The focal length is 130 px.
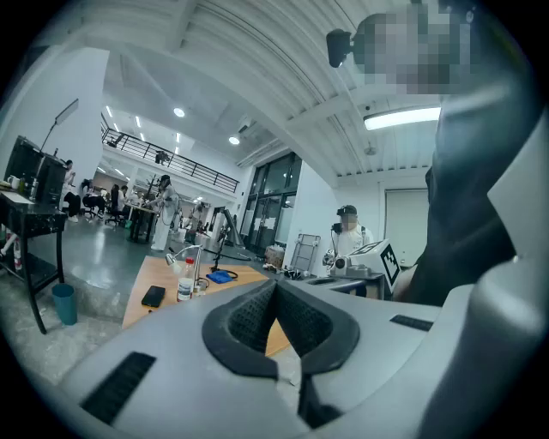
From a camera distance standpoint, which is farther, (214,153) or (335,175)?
(214,153)

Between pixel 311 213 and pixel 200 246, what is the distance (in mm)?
3121

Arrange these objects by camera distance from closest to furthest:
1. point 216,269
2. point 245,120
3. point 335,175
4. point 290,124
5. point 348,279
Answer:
1. point 348,279
2. point 216,269
3. point 290,124
4. point 335,175
5. point 245,120

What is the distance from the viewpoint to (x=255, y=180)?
21.248 ft

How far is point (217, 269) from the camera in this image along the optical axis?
980 millimetres

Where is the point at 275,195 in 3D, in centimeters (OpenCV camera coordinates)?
(5.8, -89.9, 510.6)

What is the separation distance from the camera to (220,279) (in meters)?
0.825

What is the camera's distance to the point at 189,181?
5.198m

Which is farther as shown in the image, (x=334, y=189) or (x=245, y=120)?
(x=245, y=120)

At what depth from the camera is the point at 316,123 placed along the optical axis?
1.706 m

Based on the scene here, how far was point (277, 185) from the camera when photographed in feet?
17.178

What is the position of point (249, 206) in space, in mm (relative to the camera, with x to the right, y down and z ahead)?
(-1221, -594, 6198)

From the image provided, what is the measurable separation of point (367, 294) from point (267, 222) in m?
4.951

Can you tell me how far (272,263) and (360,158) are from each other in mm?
3411

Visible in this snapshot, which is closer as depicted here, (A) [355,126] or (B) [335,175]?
(A) [355,126]

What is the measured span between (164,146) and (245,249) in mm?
5821

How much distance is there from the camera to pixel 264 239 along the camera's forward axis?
15.950 ft

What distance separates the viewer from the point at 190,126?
4021 millimetres

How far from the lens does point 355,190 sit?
2.772 metres

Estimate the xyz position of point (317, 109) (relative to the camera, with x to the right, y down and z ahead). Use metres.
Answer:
(0.562, -1.415, 1.336)

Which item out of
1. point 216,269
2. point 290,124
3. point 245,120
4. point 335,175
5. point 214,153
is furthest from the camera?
point 214,153

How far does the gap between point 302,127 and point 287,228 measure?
10.327 ft

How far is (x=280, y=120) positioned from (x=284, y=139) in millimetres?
314
